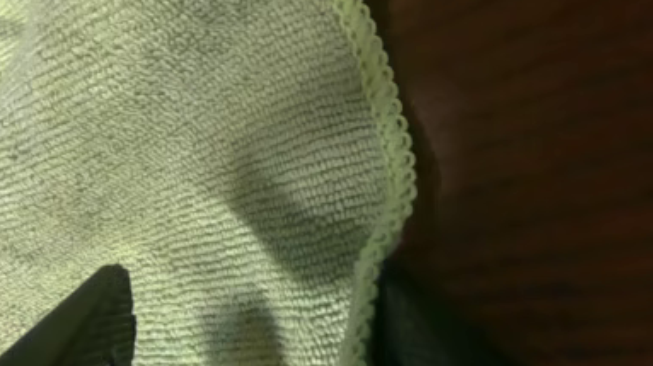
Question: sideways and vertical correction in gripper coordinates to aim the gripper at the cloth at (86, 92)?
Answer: 1.4 in left; 0.9 in up

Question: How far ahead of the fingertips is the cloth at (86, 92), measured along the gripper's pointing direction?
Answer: ~1.5 in

